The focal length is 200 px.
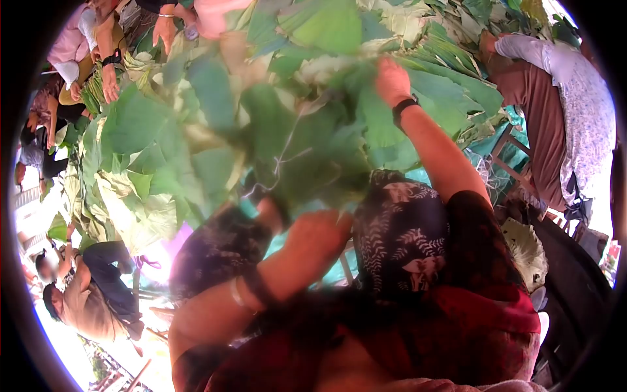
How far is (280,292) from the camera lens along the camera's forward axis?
0.747 feet

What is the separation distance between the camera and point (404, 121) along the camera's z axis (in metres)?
0.361

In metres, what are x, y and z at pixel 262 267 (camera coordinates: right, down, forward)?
(-0.074, 0.092, 0.237)

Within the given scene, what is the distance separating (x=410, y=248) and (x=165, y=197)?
31.96 inches

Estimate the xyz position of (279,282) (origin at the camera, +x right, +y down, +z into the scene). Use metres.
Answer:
(-0.050, 0.106, 0.225)

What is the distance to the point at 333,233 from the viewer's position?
26.5 cm

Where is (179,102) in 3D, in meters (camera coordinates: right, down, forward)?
(-0.475, -0.311, 0.501)

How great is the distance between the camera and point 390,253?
0.209 meters

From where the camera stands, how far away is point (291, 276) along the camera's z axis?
228mm

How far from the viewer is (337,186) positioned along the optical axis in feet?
2.116

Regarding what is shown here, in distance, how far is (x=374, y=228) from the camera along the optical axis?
0.225 metres

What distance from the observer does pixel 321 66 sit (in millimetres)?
558

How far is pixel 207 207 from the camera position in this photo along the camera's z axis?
2.153 ft

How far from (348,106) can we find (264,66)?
1.020ft

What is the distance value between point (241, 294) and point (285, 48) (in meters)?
0.700
